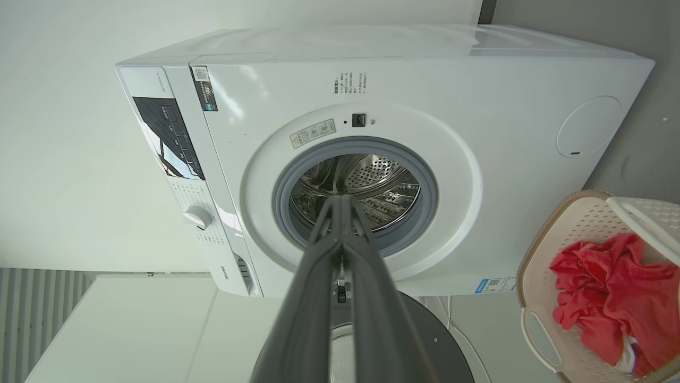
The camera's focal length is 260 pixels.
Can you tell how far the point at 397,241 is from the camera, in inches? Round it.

approx. 25 inches

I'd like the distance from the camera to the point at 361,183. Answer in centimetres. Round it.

approx. 91 centimetres

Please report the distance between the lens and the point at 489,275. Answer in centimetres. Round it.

approx. 67 centimetres

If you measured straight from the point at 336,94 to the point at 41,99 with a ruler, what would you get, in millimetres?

approx. 1212 millimetres

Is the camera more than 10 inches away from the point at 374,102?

yes

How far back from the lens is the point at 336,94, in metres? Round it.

approx. 0.39 metres

